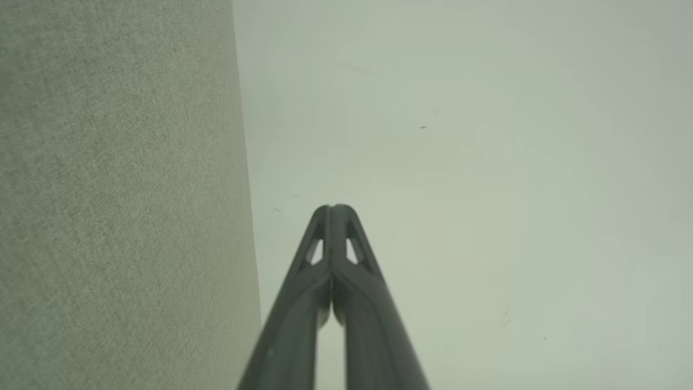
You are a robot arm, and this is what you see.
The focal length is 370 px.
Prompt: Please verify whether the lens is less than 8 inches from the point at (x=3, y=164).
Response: Yes.

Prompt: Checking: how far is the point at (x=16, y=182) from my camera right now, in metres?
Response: 0.104 metres.

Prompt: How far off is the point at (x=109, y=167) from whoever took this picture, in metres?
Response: 0.146 metres.

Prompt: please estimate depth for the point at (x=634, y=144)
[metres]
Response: 0.537 metres.

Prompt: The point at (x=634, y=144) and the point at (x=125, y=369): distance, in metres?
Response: 0.649 metres.

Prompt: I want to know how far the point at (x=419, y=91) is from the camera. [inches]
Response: 21.2 inches.

